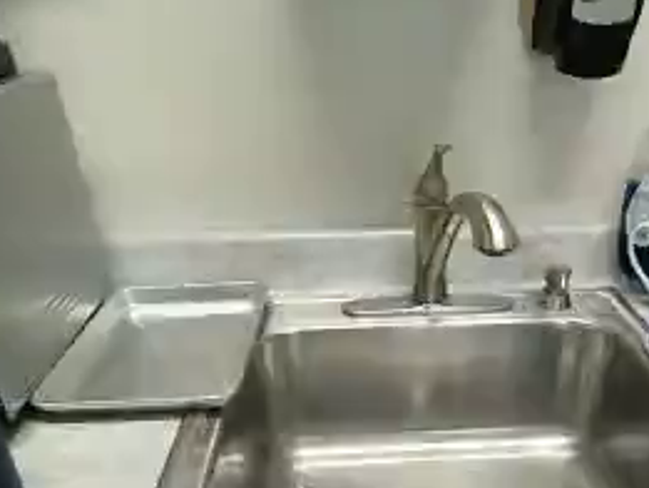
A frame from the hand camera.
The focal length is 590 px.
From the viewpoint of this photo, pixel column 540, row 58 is 0.902 m away.
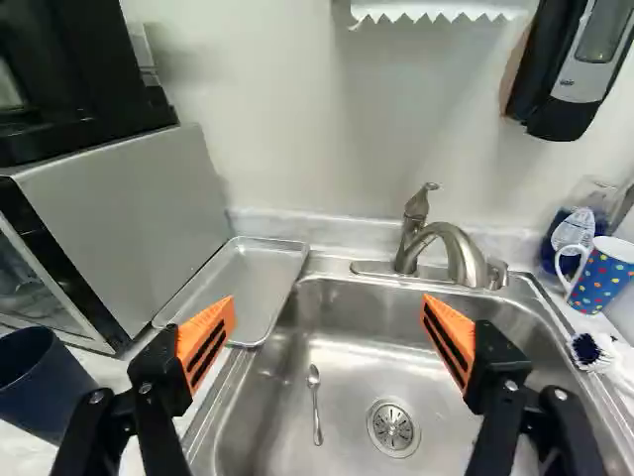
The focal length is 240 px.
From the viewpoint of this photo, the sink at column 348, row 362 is 0.614 m away.
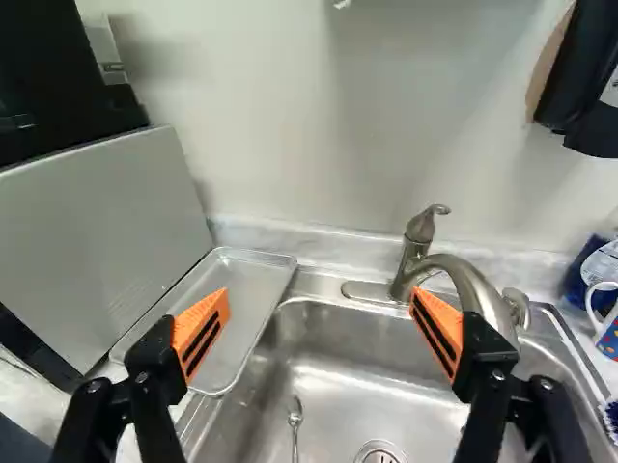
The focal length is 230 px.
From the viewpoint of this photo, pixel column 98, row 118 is 0.339 m away.
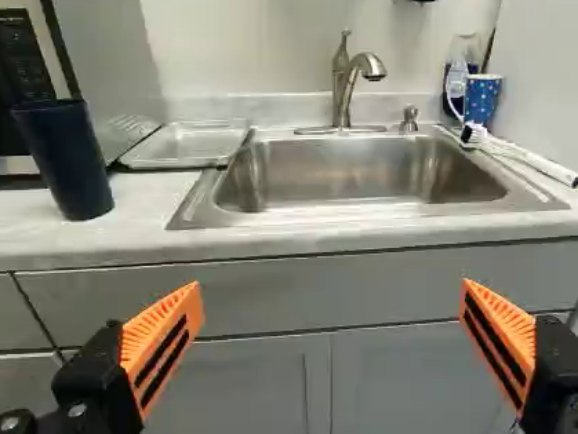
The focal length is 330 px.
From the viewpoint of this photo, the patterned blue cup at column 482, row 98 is 0.798 m away.
